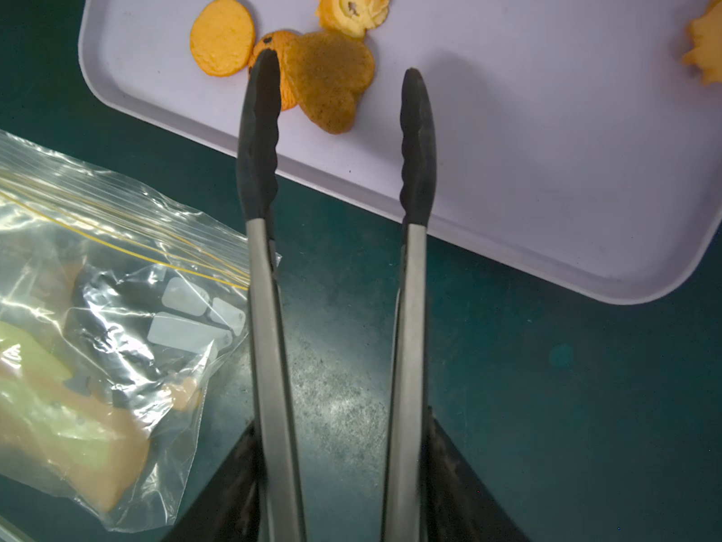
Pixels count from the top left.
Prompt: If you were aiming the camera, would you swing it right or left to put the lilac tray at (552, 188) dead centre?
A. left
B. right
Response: B.

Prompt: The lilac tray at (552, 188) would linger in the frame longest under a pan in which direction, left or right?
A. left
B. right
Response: B.

